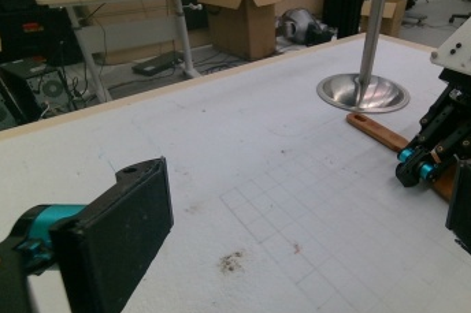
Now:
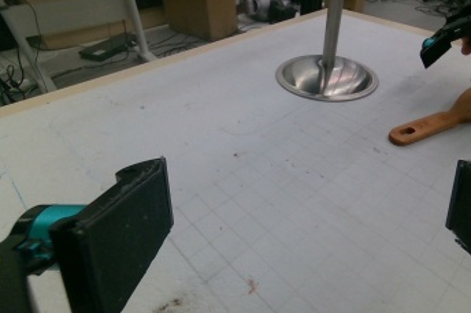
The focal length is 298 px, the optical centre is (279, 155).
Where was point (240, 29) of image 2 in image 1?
[278, 50]
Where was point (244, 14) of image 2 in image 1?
[282, 36]
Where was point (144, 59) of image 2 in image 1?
[188, 75]
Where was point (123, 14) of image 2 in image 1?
[174, 34]
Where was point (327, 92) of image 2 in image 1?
[363, 105]
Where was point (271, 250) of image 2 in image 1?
[312, 224]
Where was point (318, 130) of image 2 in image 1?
[353, 136]
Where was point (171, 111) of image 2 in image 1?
[228, 115]
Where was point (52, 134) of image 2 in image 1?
[134, 128]
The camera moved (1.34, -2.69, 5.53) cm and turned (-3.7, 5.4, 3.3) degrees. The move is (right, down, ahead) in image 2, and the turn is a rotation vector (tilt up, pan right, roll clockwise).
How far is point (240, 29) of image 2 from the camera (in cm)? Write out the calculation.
Match in image 1: (278, 50)
Lens distortion: small
With the camera's turn undone = (278, 50) rotated by (3.7, -5.4, -3.3) degrees = (243, 28)
Shift in x = 243 - 240 = 3 px, too small to triangulate
Estimated depth: about 237.8 cm
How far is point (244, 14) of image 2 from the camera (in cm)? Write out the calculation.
Match in image 1: (282, 36)
Lens distortion: small
With the camera's turn undone = (282, 36) rotated by (3.7, -5.4, -3.3) degrees = (246, 13)
Shift in x = 246 - 244 = 2 px, too small to triangulate
Estimated depth: about 253.8 cm
